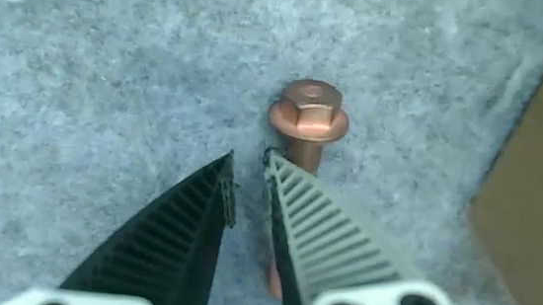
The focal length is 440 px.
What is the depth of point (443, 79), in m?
0.118
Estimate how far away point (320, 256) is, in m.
0.091
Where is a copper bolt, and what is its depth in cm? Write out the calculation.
Position in the image: (307, 115)
Opposite edges: (280, 100), (334, 140)
Span in the image = √((334 - 280)² + (140 - 100)²) = 67 px
Real span ≈ 1.7 cm
Depth = focal length · real span / span in the image = 440 · 1.7 / 67 = 11.2 cm
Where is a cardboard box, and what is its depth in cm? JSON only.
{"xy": [518, 207], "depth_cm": 11.4}
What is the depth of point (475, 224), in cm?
13.0
